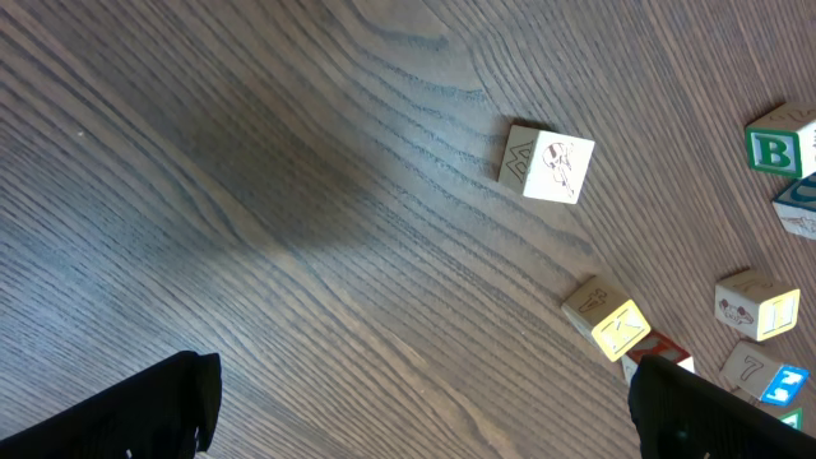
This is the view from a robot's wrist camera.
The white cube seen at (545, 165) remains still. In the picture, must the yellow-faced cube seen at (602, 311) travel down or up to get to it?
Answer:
up
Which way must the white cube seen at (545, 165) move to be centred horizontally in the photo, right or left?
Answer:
left
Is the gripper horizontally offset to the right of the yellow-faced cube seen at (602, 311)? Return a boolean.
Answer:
false
